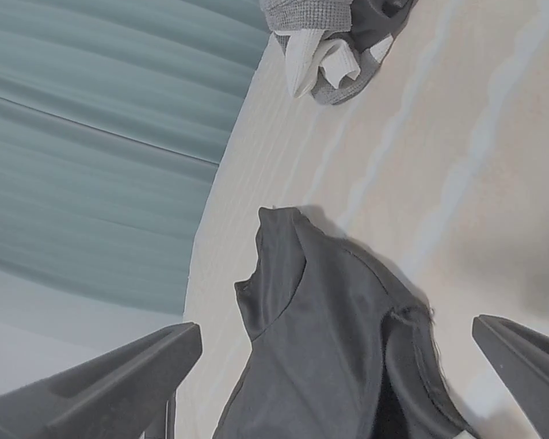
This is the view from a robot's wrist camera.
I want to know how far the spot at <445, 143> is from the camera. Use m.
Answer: 0.145m.
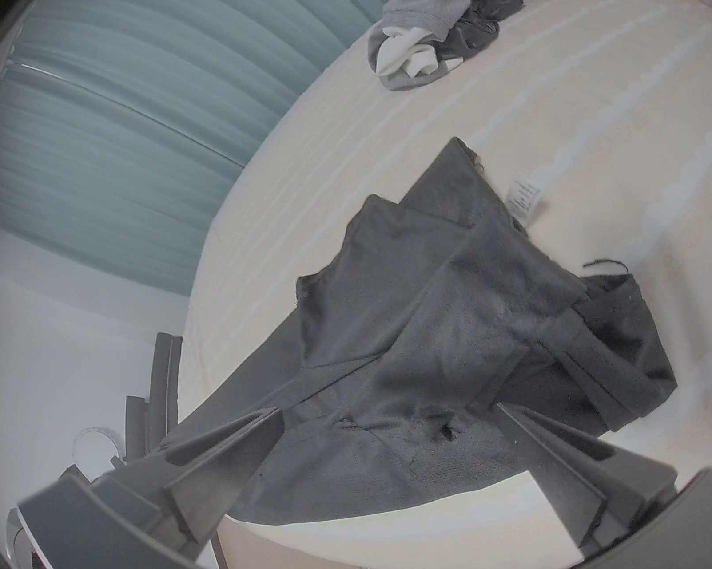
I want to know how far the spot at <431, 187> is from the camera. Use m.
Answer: 0.168m.
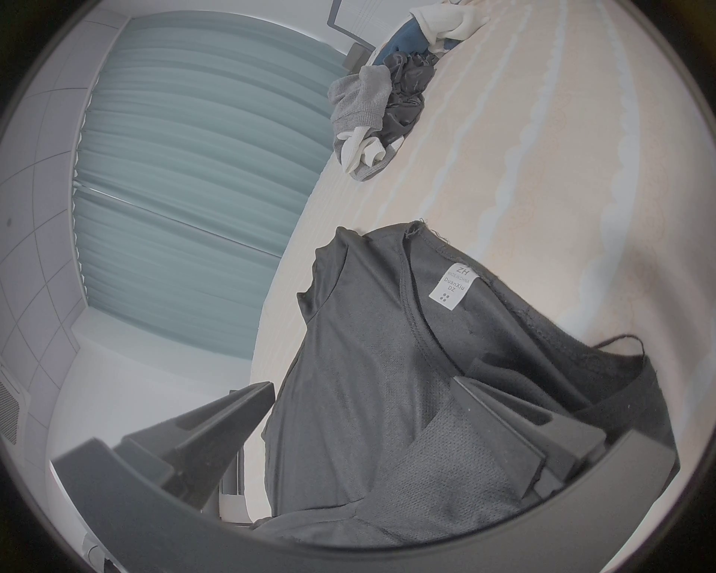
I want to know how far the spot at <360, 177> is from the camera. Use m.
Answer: 0.326m.
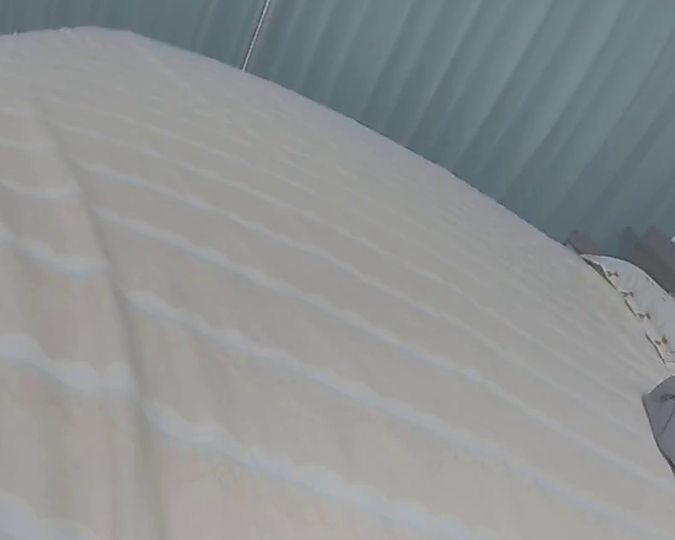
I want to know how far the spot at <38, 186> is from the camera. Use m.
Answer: 0.288m.
